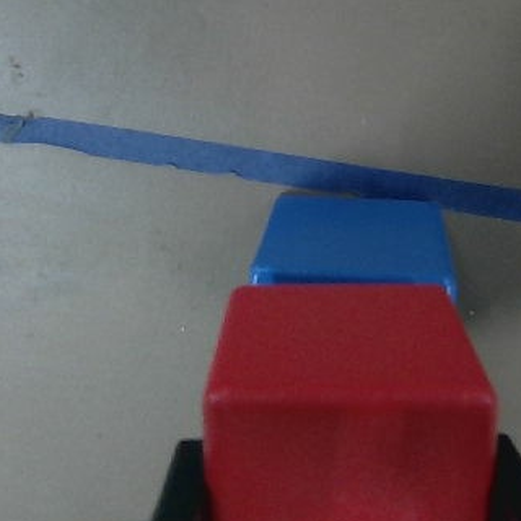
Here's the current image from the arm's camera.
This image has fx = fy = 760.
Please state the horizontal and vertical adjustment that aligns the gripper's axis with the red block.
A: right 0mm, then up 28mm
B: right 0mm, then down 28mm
A: right 0mm, then up 28mm
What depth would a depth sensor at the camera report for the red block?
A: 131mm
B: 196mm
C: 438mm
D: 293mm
A: 131mm
